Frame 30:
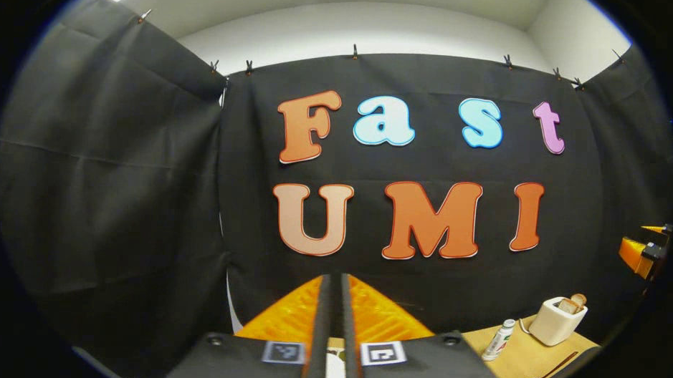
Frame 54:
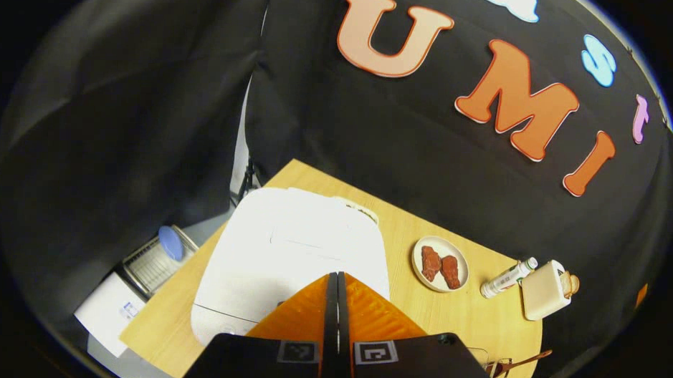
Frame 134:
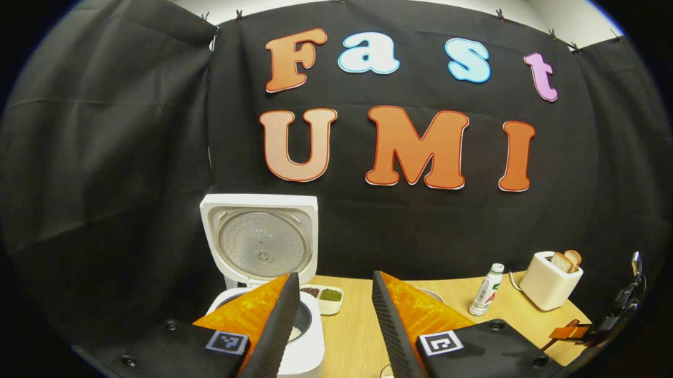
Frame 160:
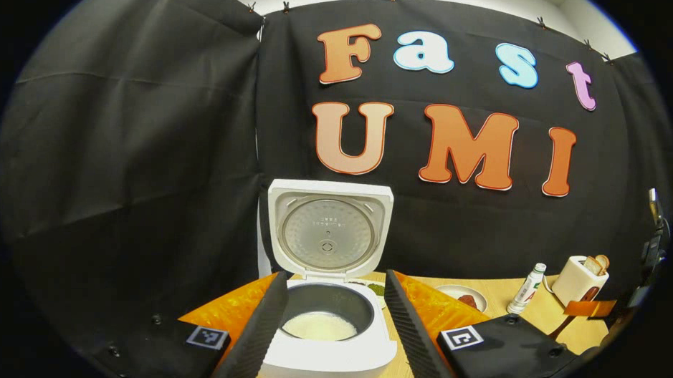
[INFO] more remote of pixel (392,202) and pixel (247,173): Pixel (247,173)
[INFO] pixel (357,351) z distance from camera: 250 mm
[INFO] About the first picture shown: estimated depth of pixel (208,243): 892 mm
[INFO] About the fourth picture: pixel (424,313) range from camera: 91 mm
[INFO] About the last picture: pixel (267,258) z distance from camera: 1149 mm
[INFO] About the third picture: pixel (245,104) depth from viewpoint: 930 mm
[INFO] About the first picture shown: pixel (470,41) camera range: 1078 mm
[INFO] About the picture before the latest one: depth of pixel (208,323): 76 mm
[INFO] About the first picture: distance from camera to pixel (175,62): 661 mm
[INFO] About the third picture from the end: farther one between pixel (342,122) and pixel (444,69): Pixel (342,122)
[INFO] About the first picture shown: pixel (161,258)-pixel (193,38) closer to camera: Pixel (161,258)
